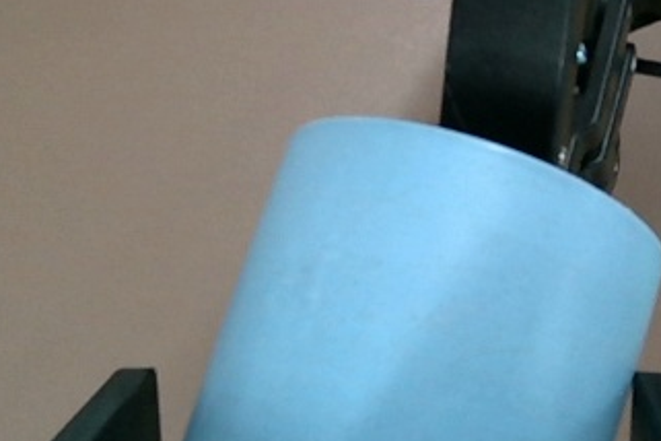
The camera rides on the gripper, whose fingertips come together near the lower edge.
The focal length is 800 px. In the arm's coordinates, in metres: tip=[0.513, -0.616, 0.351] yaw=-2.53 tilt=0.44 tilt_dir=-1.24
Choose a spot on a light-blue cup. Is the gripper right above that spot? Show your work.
Light-blue cup: pixel (419, 380)
Going straight down, the gripper lands at: (392, 420)
Error right in the image ≈ 0.001 m
Error up in the image ≈ 0.007 m
Image right, in the arm's axes = (cos(yaw), sin(yaw)) = (cos(-2.53), sin(-2.53)) = (-0.819, -0.574)
Image up, in the arm's axes = (-sin(yaw), cos(yaw)) = (0.574, -0.819)
Move = error right × image right + error up × image up = 0.001 × (-0.819, -0.574) + 0.007 × (0.574, -0.819) = (0.003, -0.006) m
Target = tip + move = (0.513, -0.616) + (0.003, -0.006) = (0.516, -0.622) m
Distance to move = √(0.003² + (-0.006)²) = 0.007 m
Lined up (within 0.02 m)? 0.007 < 0.02, so yes
